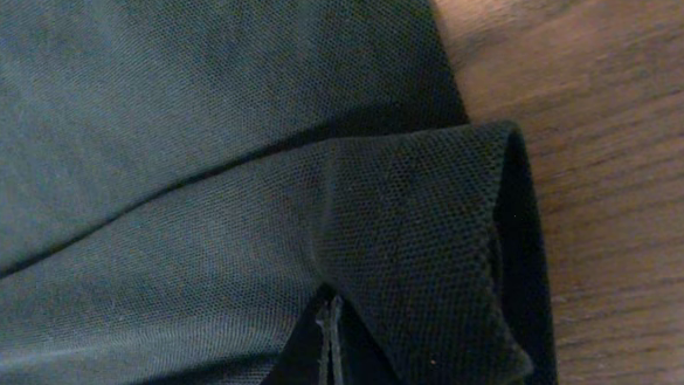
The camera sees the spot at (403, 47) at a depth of 8.7 centimeters.
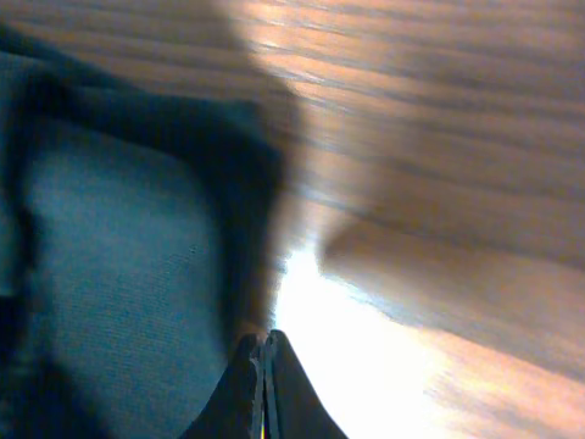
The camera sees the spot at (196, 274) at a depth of 12.3 centimeters.
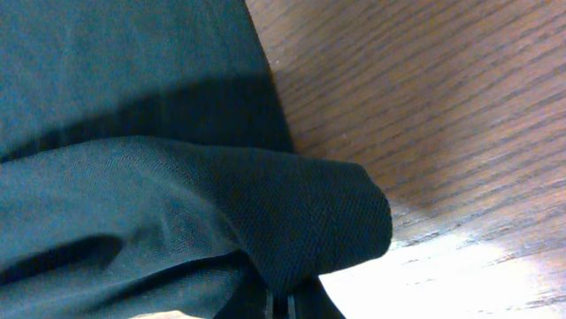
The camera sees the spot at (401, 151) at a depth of 10.2 centimeters.
